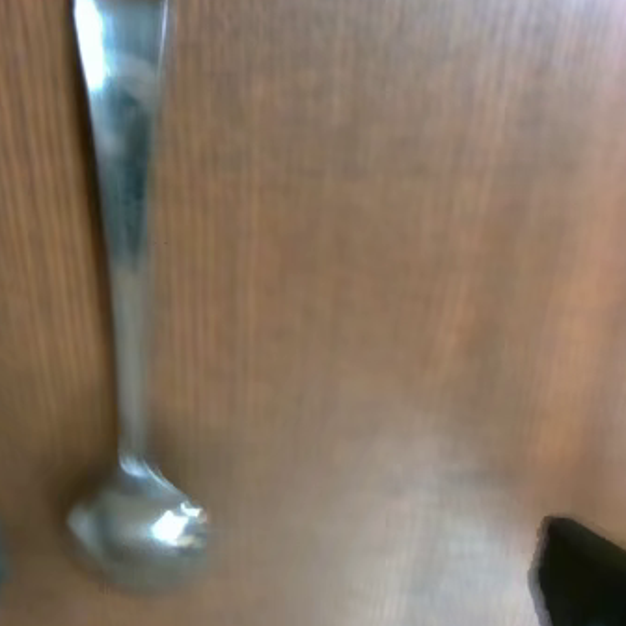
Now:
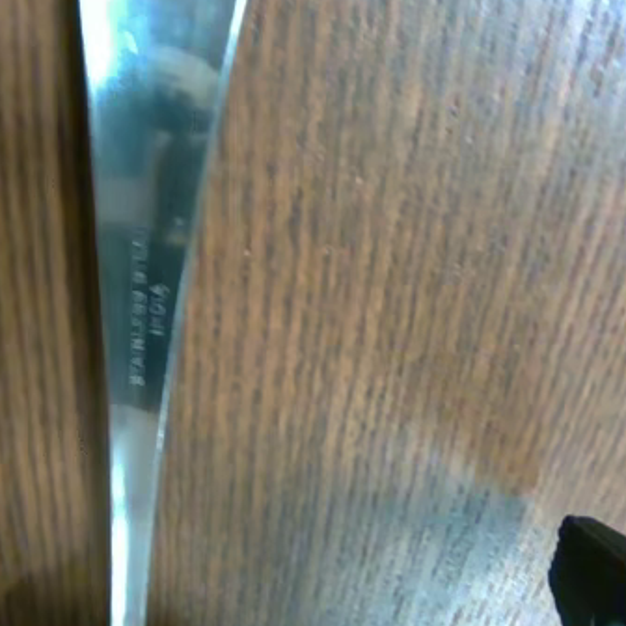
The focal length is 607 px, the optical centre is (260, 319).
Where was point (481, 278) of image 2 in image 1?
[329, 191]
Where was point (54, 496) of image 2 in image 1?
[92, 352]
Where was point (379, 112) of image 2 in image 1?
[258, 102]
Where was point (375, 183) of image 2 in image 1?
[261, 141]
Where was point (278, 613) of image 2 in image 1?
[238, 422]
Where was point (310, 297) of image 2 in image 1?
[233, 210]
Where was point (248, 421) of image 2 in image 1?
[206, 291]
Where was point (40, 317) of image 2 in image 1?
[78, 235]
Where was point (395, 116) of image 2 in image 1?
[268, 103]
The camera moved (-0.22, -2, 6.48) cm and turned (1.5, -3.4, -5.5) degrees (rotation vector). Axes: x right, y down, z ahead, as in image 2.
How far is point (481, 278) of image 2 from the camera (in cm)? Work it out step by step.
In image 1: (329, 191)
Lens distortion: small
Corrected for the turn = (329, 191) rotated by (-1.5, 3.4, 5.5) degrees = (377, 215)
Shift in x = 377 − 481 = -104 px
Pixels from centre = 377 − 260 = 117 px
Depth = (focal length × move right − pixels from centre × move ahead) / shift = (607 × (-0.22) − 117 × 6.48) / (-104) = (-133.54 − 758.16) / (-104) = -891.7 / (-104) = 8.6 cm
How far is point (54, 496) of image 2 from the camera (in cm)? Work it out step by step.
In image 1: (92, 352)
Lens distortion: small
Corrected for the turn = (92, 352) rotated by (-1.5, 3.4, 5.5) degrees = (127, 353)
Shift in y = 353 − 496 = -143 px
Pixels from centre = 353 − 319 = 34 px
Depth = (focal length × move down − pixels from centre × move ahead) / shift = (607 × (-2) − 34 × 6.48) / (-143) = (-1214 − 220.32) / (-143) = -1434.32 / (-143) = 10.0 cm
